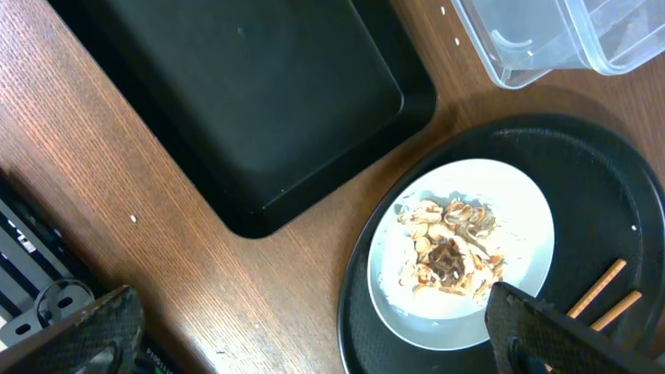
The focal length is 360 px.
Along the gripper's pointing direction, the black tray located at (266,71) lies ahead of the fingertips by 9 in.
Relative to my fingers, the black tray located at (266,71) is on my left.
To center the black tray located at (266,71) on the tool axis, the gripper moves 2 in to the left and 1 in up.
